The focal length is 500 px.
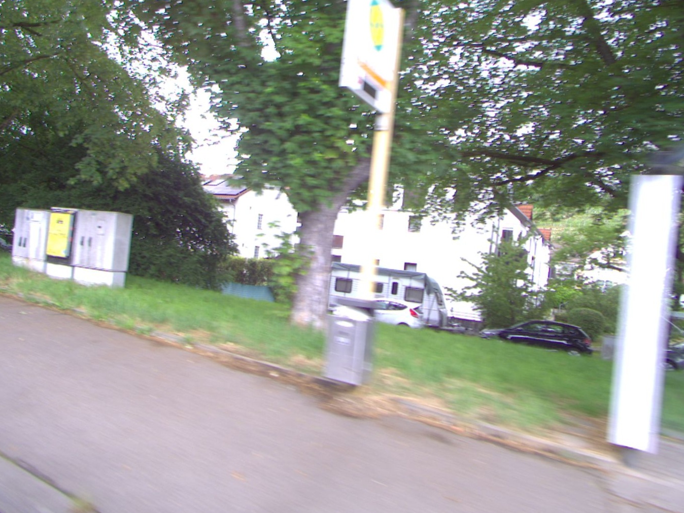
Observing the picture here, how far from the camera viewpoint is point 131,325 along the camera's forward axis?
6.44 meters

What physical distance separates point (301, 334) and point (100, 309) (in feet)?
9.80

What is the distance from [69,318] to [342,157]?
4.47m

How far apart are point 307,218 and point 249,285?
18.8m

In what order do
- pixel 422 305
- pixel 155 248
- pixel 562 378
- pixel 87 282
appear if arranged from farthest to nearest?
pixel 422 305 → pixel 155 248 → pixel 87 282 → pixel 562 378

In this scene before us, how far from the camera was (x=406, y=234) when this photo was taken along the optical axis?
99.0ft

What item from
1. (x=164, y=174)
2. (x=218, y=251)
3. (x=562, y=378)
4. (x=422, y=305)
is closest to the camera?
(x=562, y=378)

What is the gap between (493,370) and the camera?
6.13m

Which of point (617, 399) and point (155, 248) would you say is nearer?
point (617, 399)

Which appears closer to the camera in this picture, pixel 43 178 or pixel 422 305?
pixel 43 178

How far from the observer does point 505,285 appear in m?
21.6

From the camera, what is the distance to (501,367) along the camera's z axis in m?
6.61

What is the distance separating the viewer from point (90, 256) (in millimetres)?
9652

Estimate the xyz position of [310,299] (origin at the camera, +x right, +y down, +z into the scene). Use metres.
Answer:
(-0.49, 0.62, 7.50)

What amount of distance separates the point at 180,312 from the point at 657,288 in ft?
19.8

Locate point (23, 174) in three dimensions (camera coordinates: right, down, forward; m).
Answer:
(-10.93, -2.71, 16.78)

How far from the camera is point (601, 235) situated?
912 inches

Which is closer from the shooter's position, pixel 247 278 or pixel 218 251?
pixel 218 251

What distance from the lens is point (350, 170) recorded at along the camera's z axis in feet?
23.4

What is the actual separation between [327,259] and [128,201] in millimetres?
10821

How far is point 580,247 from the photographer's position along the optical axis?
76.8 ft

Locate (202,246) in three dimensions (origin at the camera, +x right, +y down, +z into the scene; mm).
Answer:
(-5355, -351, 18986)

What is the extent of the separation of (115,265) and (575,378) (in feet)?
26.6
